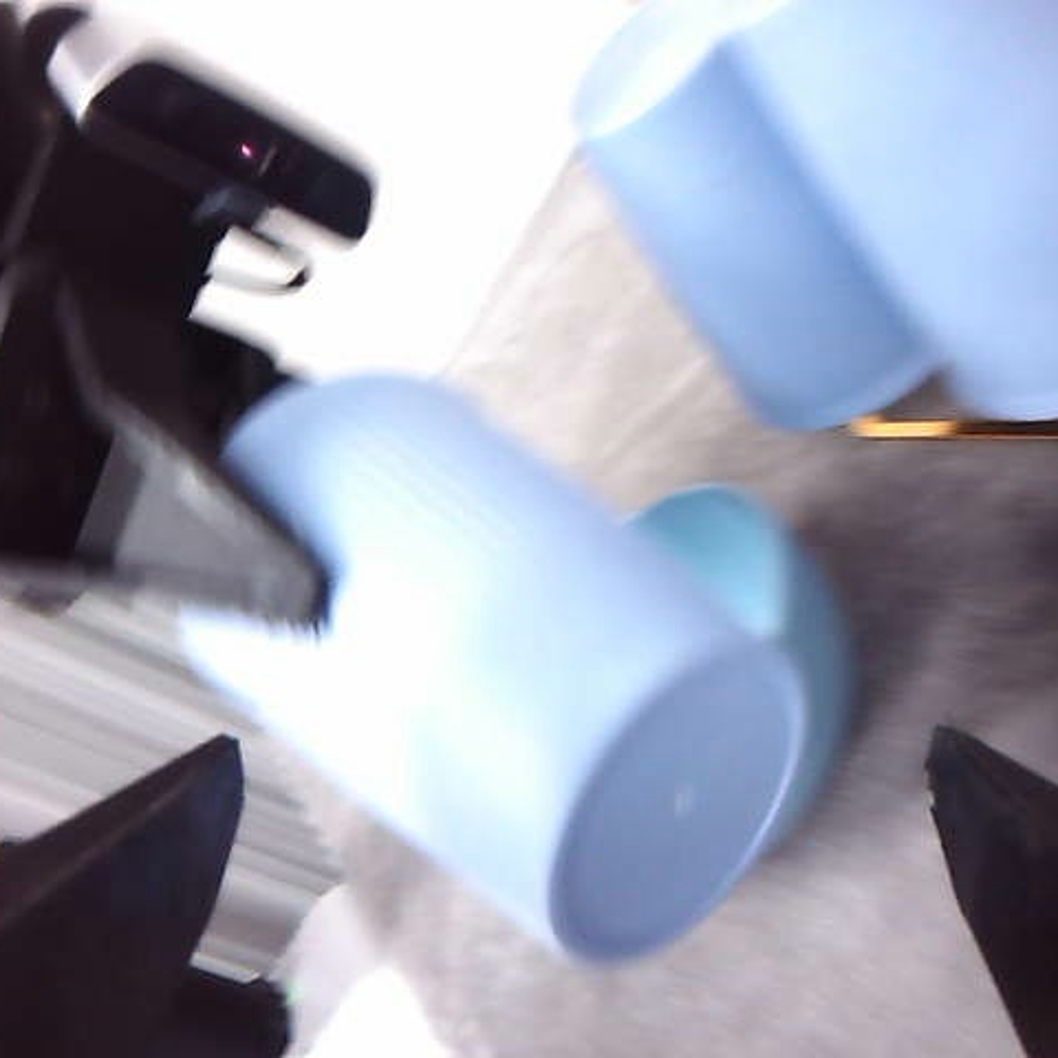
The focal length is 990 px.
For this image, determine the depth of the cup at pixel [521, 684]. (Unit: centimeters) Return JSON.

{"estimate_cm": 14.3}

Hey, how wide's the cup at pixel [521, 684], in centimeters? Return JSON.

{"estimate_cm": 6.2}

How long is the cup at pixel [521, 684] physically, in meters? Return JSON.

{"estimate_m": 0.114}

